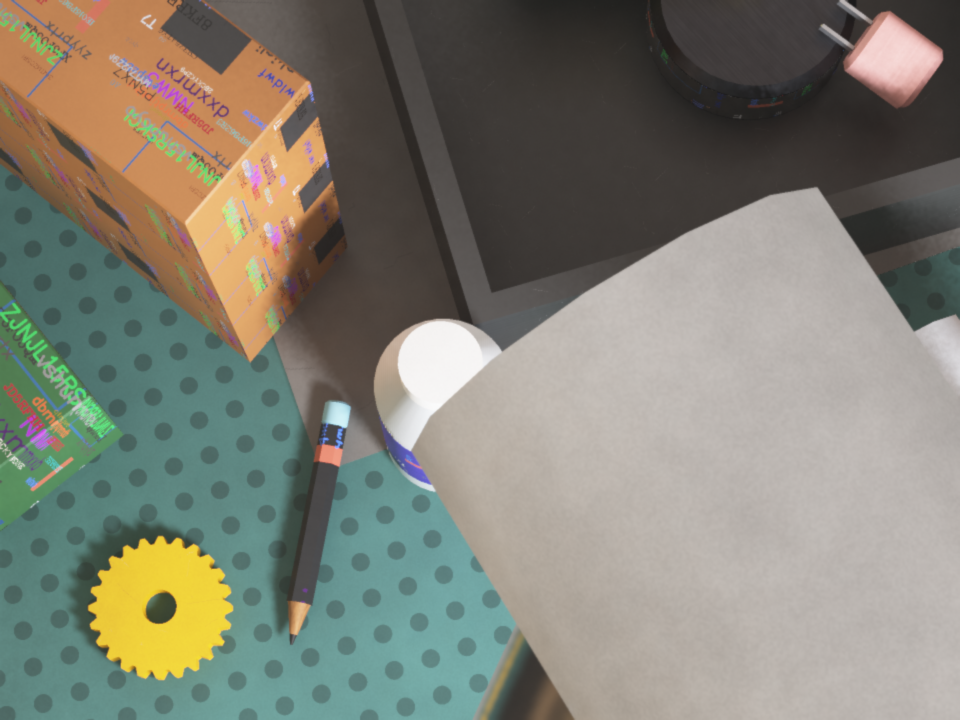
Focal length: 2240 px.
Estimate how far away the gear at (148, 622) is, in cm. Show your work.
Physical size ≈ 5.0 cm
Edges: (121, 658), (200, 557)
Size in pixels = √((200 − 121)² + (658 − 557)²) = 128 px
Depth = focal length × physical size ÷ size in pixels = 2240 × 5.0 ÷ 128 = 87.5 cm
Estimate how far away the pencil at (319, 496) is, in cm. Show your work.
Physical size ≈ 10.0 cm
Edges: (291, 644), (338, 401)
Size in pixels = √((338 − 291)² + (644 − 401)²) = 248 px
Depth = focal length × physical size ÷ size in pixels = 2240 × 10.0 ÷ 248 = 90.3 cm
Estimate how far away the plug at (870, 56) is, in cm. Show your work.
Physical size ≈ 3.0 cm
Edges: (855, 78), (899, 18)
Size in pixels = √((899 − 855)² + (78 − 18)²) = 74 px
Depth = focal length × physical size ÷ size in pixels = 2240 × 3.0 ÷ 74 = 90.8 cm
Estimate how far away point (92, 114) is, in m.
0.739
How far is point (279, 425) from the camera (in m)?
0.920
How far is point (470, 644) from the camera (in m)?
0.899
